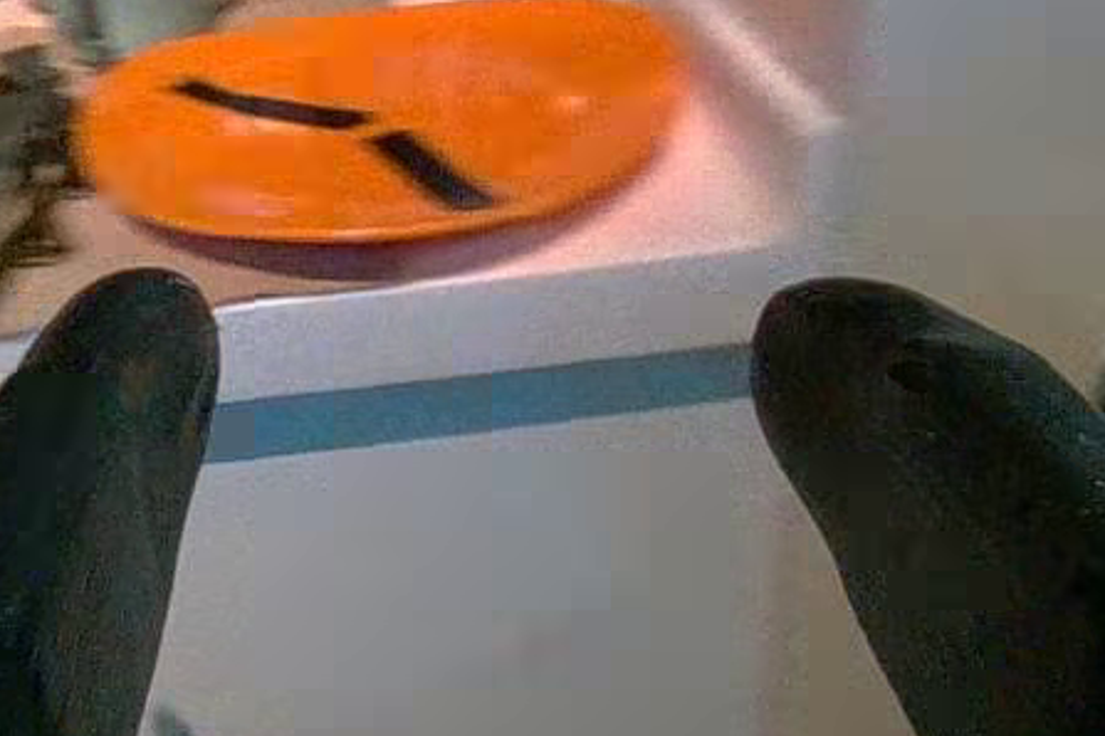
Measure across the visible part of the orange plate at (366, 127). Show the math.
Real size: about 21.2 cm
Edge pixels: (81, 157), (677, 96)
Size in pixels = sqrt((677 - 81)^2 + (157 - 96)^2) = 599 px
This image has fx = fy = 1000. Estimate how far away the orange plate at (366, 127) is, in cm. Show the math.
Distance from the camera = focal length * real size / size in pixels = 1000 * 21.2 / 599 = 35.4 cm
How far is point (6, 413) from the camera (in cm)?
7.2
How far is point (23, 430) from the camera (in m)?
0.069
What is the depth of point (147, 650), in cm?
7.8
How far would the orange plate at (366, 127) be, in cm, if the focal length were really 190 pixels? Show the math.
Distance from the camera = focal length * real size / size in pixels = 190 * 21.2 / 599 = 6.7 cm
